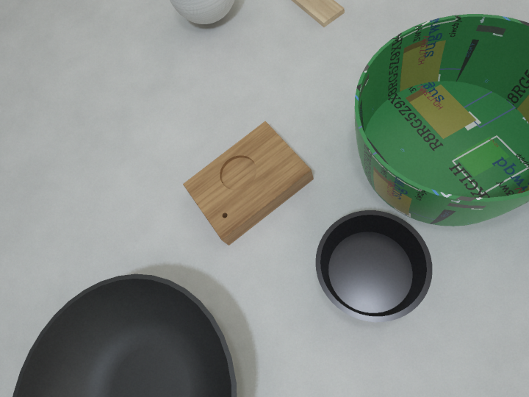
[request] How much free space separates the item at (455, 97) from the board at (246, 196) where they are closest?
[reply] 35 millimetres
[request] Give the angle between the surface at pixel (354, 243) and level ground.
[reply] 0 deg
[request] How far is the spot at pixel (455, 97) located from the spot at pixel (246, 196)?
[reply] 172 millimetres
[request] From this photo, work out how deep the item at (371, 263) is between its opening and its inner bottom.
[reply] 27 millimetres
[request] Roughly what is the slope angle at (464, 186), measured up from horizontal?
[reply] 0 deg
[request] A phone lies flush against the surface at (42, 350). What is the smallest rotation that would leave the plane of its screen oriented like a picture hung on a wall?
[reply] 21 deg
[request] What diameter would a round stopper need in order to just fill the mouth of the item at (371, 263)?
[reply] 60 millimetres
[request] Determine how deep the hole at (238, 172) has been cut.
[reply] 4 millimetres
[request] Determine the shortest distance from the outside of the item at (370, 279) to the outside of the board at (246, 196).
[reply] 47 millimetres
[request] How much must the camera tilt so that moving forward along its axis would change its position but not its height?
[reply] 65 deg
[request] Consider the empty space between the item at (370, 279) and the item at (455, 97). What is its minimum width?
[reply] 11 millimetres
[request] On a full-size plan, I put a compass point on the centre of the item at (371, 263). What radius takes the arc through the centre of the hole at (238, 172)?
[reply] 117 millimetres
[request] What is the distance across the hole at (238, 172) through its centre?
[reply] 29 millimetres
